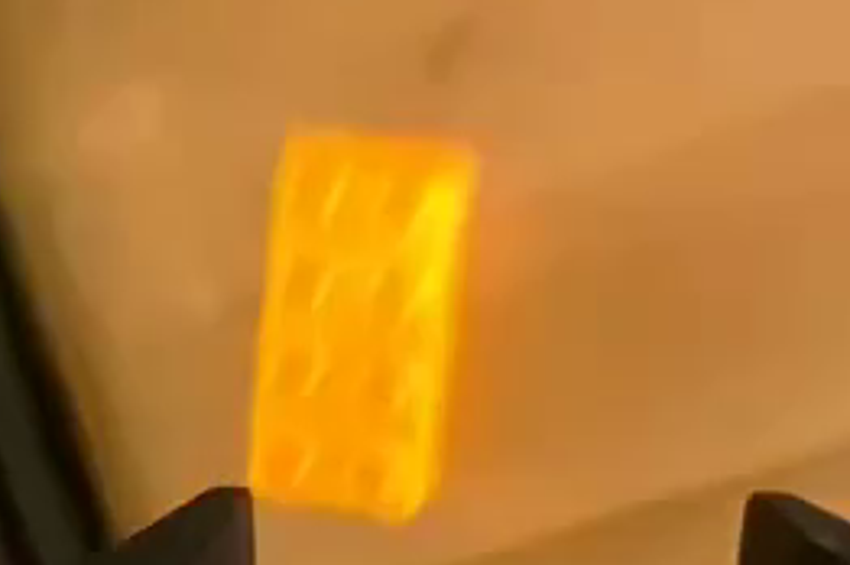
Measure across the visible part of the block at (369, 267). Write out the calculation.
Physical size ≈ 7.0 cm
Edges: (341, 513), (385, 132)
Size in pixels = sqrt((385 - 341)^2 + (513 - 132)^2) = 384 px
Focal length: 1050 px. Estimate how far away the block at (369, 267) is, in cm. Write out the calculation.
Depth = focal length * physical size / size in pixels = 1050 * 7.0 / 384 = 19.1 cm
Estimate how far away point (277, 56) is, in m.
0.209
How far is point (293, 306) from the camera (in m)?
0.193
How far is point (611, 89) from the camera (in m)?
0.200
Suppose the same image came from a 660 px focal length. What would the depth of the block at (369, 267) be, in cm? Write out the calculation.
Depth = focal length * physical size / size in pixels = 660 * 7.0 / 384 = 12.0 cm
